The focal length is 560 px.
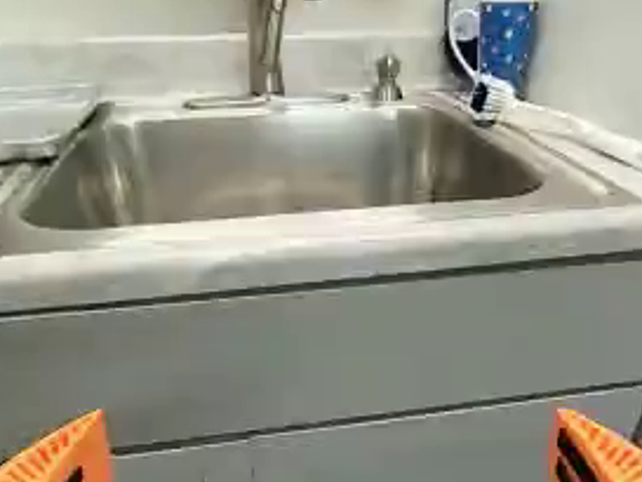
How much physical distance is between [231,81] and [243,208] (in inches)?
8.49

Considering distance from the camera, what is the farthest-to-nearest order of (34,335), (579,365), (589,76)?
(589,76) > (579,365) > (34,335)

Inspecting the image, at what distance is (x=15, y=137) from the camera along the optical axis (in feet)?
2.256

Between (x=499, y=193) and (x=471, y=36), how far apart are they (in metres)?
0.337

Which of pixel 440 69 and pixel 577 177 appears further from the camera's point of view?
pixel 440 69

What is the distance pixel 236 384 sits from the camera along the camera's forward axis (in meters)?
0.463

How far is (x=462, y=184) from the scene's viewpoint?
0.746 m

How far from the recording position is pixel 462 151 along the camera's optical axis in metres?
0.752

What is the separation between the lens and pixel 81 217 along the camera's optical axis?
0.628 meters

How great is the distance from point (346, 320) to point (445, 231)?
4.29 inches

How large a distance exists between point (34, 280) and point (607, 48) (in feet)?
2.172

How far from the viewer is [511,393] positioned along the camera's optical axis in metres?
0.521

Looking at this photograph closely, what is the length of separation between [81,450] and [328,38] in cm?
84.8

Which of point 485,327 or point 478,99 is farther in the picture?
point 478,99

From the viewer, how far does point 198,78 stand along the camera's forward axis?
899 millimetres

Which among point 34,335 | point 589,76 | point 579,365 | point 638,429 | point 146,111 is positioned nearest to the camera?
point 34,335

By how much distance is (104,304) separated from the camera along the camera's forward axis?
42.0cm

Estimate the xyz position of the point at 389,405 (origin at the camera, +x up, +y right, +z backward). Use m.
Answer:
(-0.155, 0.063, -0.500)

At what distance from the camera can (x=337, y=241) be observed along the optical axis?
1.450ft

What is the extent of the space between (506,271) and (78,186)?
47.9cm

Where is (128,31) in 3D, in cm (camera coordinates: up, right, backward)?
(31.2, -29.2, -87.9)

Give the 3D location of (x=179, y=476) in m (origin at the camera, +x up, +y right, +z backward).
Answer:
(-0.217, -0.130, -0.489)

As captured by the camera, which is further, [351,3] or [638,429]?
[351,3]
